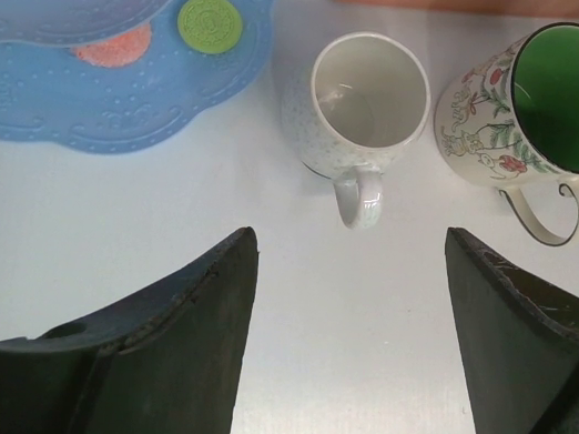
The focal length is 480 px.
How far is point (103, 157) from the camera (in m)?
0.327
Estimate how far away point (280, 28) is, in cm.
37.4
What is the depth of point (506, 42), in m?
0.433
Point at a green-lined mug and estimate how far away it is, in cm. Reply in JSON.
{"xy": [538, 112], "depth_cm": 39.9}
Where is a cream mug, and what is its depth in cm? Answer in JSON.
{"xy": [355, 104], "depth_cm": 37.4}
